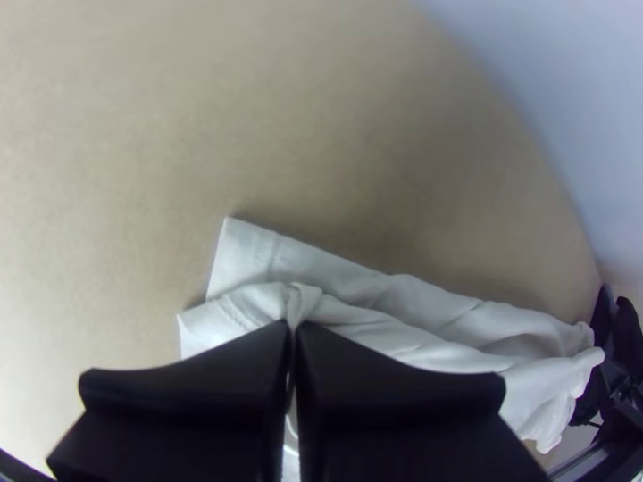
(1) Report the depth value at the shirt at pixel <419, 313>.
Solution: 14.7 cm, roughly.
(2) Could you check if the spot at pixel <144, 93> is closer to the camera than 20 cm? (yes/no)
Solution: Yes
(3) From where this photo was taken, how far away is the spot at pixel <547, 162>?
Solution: That's 28.6 cm.
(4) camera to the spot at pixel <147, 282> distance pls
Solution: The spot at pixel <147, 282> sits about 10.7 cm away.
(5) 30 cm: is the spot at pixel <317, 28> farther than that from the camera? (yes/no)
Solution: No
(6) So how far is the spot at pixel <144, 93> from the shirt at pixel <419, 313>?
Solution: 16.4 cm or so.
